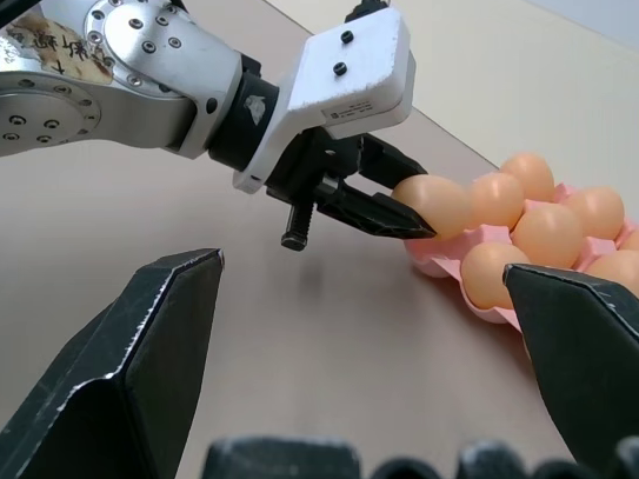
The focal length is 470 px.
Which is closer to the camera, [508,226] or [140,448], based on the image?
[140,448]

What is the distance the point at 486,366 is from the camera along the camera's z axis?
256mm

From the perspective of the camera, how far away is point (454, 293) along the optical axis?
11.48 inches

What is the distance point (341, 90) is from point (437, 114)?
0.282 metres

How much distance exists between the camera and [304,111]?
0.199 metres

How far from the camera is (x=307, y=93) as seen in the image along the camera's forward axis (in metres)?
0.200

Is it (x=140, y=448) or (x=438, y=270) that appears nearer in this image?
(x=140, y=448)

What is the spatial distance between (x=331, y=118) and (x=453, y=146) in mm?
237

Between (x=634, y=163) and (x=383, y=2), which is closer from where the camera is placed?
(x=383, y=2)

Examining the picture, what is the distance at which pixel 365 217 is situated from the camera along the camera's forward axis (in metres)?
0.251

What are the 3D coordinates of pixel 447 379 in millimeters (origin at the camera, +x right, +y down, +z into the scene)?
(69, 75, 249)

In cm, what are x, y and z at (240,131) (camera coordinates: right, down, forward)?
(-3.8, -5.2, 22.7)

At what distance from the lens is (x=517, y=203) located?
0.295 metres

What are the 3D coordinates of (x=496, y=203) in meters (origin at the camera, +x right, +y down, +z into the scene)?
(0.112, -0.023, 0.294)

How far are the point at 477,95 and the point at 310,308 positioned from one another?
0.322 m

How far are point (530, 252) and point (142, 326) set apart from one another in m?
0.257

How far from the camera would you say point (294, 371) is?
0.816 feet

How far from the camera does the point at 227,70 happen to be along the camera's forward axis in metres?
0.220

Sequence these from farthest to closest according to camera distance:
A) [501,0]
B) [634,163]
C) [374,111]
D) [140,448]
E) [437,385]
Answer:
[501,0], [634,163], [437,385], [374,111], [140,448]

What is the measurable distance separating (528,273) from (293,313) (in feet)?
0.636

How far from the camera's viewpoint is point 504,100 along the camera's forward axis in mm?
474

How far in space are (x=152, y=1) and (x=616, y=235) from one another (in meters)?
0.297

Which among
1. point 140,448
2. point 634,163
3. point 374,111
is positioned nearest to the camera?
point 140,448
